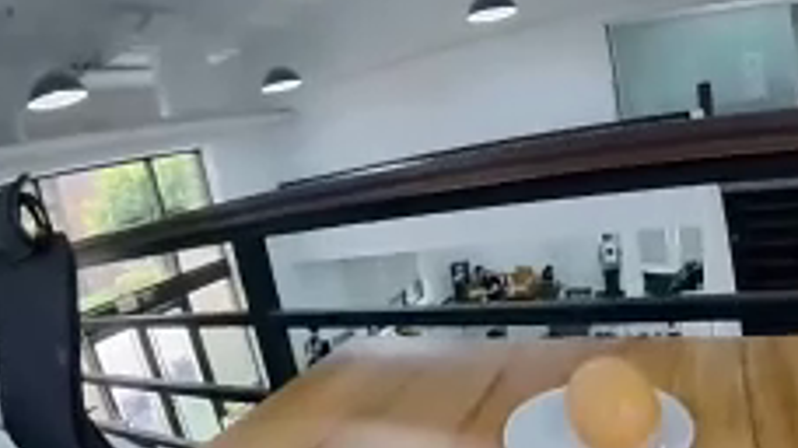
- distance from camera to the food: 0.38 m
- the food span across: 0.08 m
